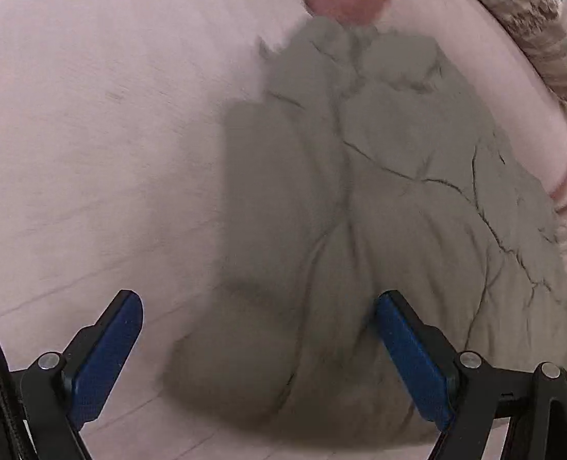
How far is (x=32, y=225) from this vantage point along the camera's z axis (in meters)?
0.121

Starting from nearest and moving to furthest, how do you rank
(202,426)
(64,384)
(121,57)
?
(64,384)
(202,426)
(121,57)

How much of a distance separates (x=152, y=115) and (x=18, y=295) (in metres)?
0.133

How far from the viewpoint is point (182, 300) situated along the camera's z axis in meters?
0.154

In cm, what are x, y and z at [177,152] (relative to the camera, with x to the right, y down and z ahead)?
(-6.4, -4.6, 18.0)

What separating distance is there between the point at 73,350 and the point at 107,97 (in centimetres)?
15.9

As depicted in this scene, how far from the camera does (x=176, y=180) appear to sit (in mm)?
174

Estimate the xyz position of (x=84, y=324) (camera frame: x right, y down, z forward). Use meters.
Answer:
(-0.092, 0.047, 0.123)

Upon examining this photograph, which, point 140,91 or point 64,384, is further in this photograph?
point 140,91

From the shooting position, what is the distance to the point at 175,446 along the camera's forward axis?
0.124m

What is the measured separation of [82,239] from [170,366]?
77 millimetres

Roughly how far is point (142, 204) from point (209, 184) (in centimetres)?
4.3

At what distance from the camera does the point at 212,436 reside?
136 mm

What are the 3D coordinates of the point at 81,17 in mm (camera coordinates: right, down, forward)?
(-154, -162, 165)

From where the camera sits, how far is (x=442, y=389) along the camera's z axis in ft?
0.229

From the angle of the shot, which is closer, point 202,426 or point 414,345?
point 414,345

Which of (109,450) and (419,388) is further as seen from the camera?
(109,450)

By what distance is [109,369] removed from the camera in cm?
8.1

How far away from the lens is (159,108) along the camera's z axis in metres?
0.182

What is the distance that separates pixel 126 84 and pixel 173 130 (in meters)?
0.048

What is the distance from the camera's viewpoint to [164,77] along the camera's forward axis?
0.627ft

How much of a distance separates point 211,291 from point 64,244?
0.080 metres

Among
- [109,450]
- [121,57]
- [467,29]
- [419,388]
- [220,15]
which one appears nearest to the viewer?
[419,388]
